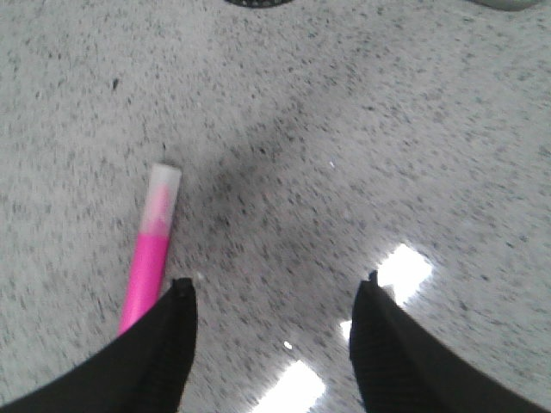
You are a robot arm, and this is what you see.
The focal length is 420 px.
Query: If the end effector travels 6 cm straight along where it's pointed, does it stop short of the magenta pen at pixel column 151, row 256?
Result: yes
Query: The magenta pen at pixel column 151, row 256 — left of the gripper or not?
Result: yes
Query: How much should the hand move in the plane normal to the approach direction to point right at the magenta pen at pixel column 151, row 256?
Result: 6.1 cm left and 3.5 cm down
